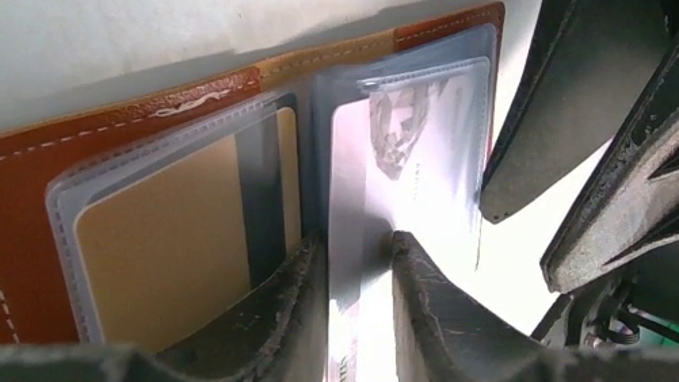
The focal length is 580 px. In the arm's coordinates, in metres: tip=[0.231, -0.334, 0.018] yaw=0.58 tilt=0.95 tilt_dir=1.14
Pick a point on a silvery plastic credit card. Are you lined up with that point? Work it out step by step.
Silvery plastic credit card: pixel (407, 133)
Spot straight below the gripper: (349, 238)
Error right in the picture ≈ 0.021 m
Error up in the picture ≈ 0.023 m
Picture right, in the arm's axes = (cos(yaw), sin(yaw)) = (cos(0.58), sin(0.58)) = (0.836, 0.548)
Picture up, in the arm's axes = (-sin(yaw), cos(yaw)) = (-0.548, 0.836)
Move = error right · picture right + error up · picture up = 0.021 · (0.836, 0.548) + 0.023 · (-0.548, 0.836) = (0.005, 0.031) m
Target = tip + move = (0.231, -0.334) + (0.005, 0.031) = (0.236, -0.303) m
Distance to move = √(0.005² + 0.031²) = 0.031 m
Lined up (within 0.02 m)? 0.031 ≥ 0.02, so no
